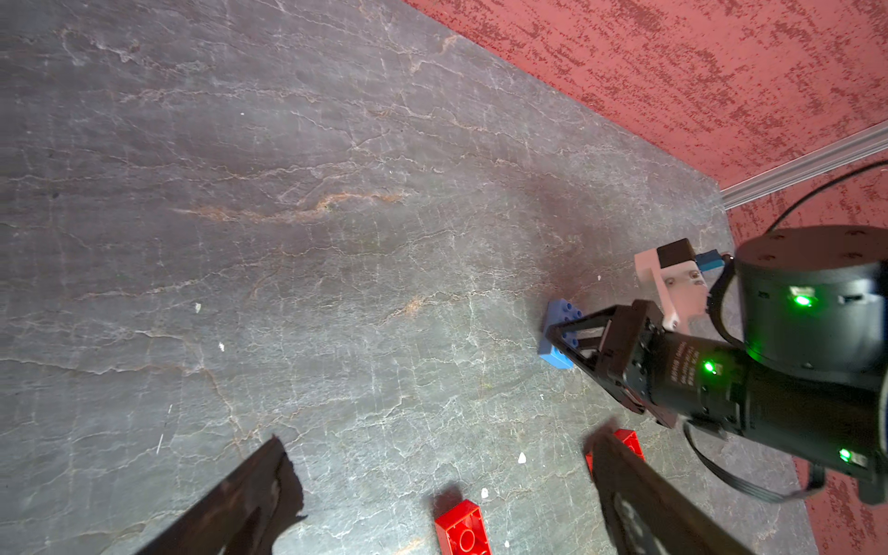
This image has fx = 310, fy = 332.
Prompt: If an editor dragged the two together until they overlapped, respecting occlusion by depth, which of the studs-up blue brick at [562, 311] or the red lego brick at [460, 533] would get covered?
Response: the studs-up blue brick

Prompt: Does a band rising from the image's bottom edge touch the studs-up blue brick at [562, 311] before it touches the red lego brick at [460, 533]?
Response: no

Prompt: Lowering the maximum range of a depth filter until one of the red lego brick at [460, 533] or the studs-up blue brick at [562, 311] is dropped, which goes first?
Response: the studs-up blue brick

